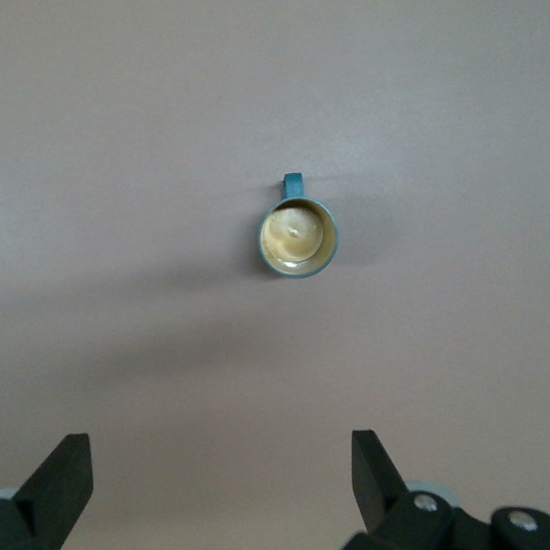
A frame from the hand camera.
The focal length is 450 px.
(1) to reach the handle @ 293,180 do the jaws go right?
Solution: yes
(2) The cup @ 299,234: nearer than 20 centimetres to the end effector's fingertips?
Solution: no
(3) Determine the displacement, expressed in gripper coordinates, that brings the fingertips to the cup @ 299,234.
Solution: right by 7.0 centimetres; up by 6.7 centimetres; forward by 37.3 centimetres
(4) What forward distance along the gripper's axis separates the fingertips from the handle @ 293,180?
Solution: about 33.6 centimetres
